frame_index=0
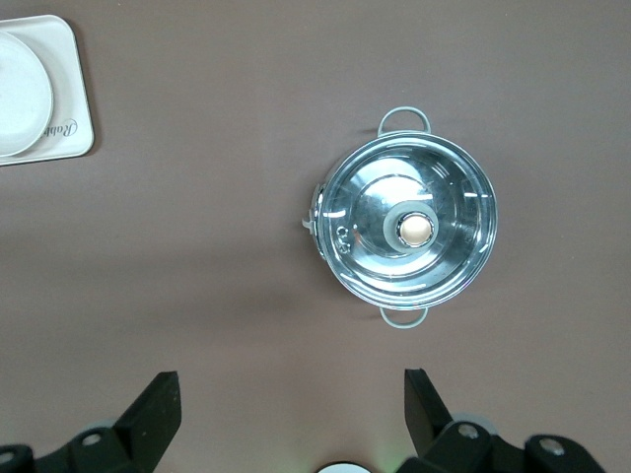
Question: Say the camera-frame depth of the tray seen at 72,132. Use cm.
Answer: 62.9 cm.

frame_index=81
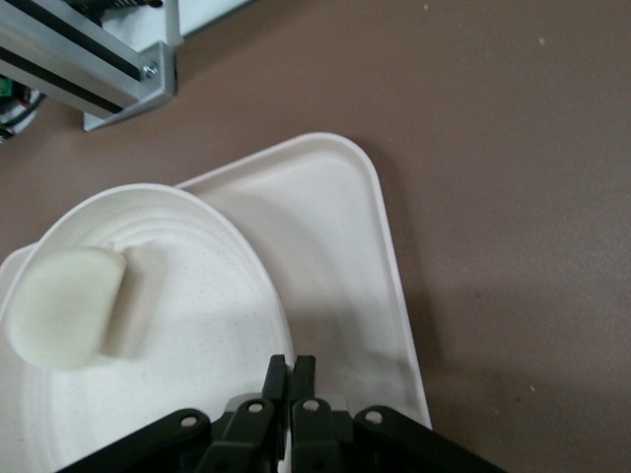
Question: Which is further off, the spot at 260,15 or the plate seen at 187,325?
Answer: The spot at 260,15.

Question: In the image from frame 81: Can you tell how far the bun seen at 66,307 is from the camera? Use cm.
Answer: 19.6 cm.

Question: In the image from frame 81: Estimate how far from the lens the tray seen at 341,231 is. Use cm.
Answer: 17.9 cm.

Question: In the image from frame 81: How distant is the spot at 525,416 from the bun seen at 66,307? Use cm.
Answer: 21.8 cm.

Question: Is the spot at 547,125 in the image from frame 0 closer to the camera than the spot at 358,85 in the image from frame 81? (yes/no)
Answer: No.

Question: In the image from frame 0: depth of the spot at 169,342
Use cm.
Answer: 68.4 cm.

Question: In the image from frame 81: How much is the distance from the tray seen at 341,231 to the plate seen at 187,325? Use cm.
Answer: 9.6 cm.

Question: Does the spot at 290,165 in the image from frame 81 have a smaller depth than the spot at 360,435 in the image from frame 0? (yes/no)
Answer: Yes.

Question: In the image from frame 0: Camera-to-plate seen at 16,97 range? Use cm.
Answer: 62.4 cm.

